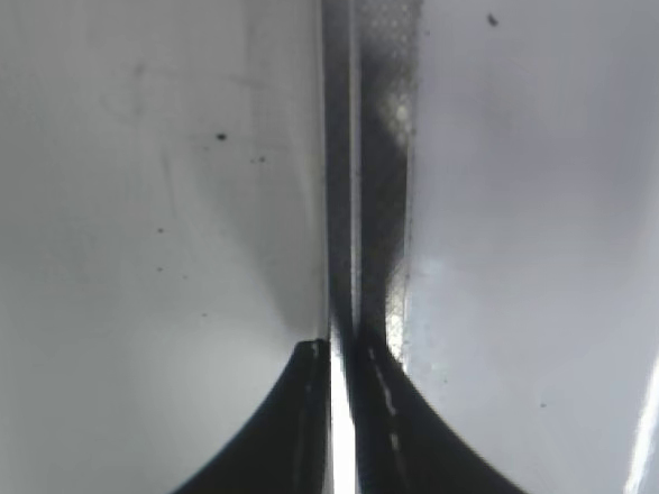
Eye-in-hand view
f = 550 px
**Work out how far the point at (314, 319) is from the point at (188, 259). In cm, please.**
3 cm.

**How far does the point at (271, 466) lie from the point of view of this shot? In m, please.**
0.07 m.

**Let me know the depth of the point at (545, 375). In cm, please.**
13 cm.

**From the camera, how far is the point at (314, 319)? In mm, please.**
118 mm.

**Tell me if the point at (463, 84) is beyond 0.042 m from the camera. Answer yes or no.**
Yes.

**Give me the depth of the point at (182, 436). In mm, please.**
130 mm.

